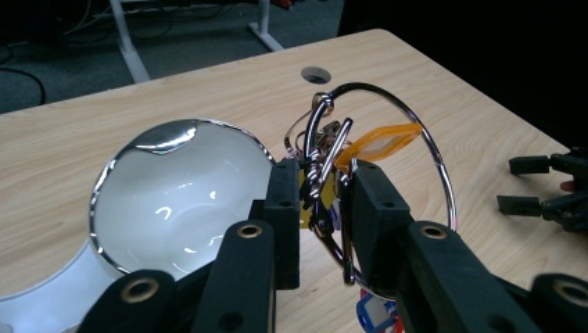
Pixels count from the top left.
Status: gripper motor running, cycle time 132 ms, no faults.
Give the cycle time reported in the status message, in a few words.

132 ms

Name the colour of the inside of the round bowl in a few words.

White

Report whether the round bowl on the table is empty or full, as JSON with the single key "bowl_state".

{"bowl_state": "empty"}

In the actual world, the orange tag at column 377, row 142 is how far from point column 25, row 143?

about 14.9 in

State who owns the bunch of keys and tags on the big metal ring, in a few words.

Can't tell from the photo

